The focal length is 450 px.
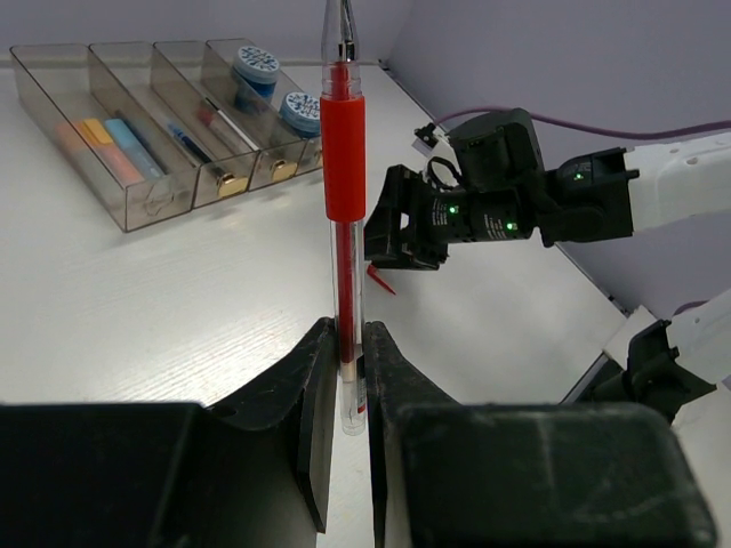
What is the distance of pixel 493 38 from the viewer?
821mm

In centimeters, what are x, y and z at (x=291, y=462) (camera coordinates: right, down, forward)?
(-1.1, 2.7, 6.5)

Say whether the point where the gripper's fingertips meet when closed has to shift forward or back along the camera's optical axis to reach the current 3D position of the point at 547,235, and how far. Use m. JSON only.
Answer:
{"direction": "forward", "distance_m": 0.249}

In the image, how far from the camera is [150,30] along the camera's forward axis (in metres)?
0.619

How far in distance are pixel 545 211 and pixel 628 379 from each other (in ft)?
0.882

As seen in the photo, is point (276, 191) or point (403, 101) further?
point (403, 101)

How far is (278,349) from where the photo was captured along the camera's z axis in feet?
1.468

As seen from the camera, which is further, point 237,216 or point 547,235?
point 237,216

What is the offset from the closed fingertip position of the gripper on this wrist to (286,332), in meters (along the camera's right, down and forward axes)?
(-0.080, 0.038, 0.314)

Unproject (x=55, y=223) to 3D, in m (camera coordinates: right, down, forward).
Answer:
(-0.303, -0.055, 0.427)

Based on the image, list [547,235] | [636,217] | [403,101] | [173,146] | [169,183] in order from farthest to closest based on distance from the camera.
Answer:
[403,101] > [173,146] > [169,183] > [547,235] > [636,217]

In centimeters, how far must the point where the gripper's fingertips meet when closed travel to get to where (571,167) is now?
31.0

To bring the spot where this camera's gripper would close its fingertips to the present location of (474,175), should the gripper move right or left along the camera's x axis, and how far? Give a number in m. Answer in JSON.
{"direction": "right", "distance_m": 0.099}

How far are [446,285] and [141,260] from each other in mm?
372

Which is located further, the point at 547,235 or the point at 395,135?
the point at 395,135

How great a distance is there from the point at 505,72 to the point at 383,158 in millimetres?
312

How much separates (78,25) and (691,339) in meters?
0.807

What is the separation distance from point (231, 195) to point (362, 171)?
46.8 cm

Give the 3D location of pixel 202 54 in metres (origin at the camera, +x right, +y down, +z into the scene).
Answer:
(-0.234, -0.319, 0.624)

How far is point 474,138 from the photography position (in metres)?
0.372

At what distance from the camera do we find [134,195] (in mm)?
423

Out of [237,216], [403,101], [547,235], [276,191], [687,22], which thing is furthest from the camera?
[403,101]

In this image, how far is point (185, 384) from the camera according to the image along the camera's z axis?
390 millimetres

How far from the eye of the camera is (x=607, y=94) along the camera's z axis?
724 millimetres

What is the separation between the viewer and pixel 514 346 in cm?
59.5

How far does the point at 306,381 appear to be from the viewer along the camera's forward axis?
9.1 centimetres

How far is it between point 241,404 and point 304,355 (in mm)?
30
